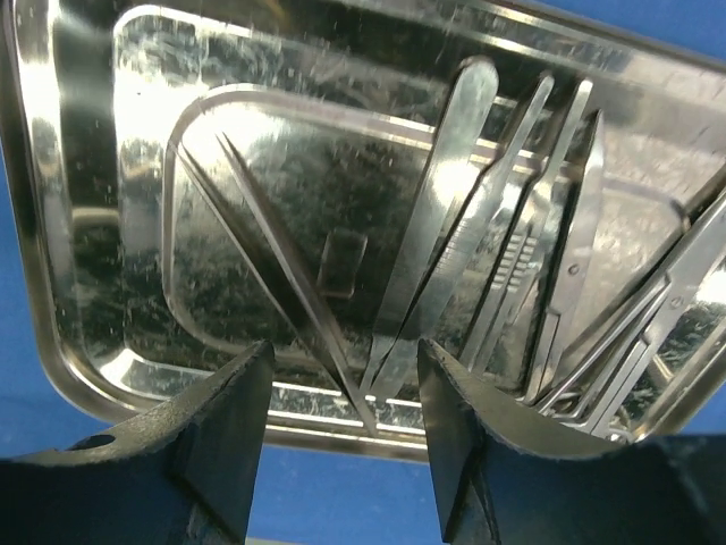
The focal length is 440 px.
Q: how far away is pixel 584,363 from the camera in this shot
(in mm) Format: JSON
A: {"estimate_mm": 169}
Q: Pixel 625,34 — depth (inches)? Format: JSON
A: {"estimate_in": 4.4}
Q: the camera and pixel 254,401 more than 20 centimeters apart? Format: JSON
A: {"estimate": false}
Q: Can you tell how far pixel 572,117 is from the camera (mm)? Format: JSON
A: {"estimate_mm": 123}
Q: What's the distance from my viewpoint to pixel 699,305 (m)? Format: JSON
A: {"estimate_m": 0.158}
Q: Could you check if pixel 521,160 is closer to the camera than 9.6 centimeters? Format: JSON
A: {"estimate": false}
